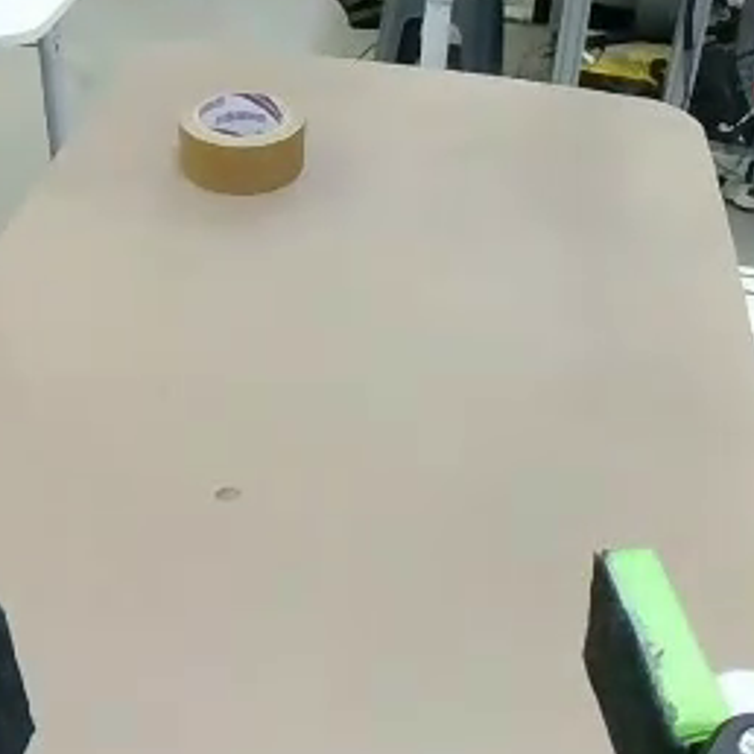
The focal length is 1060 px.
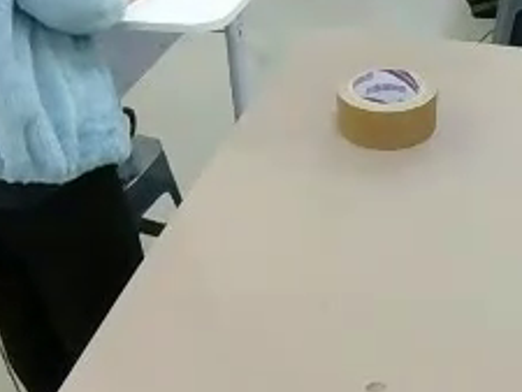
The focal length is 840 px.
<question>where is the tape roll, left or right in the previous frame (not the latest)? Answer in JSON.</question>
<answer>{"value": "left"}</answer>
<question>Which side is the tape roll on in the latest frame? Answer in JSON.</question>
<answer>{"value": "right"}</answer>
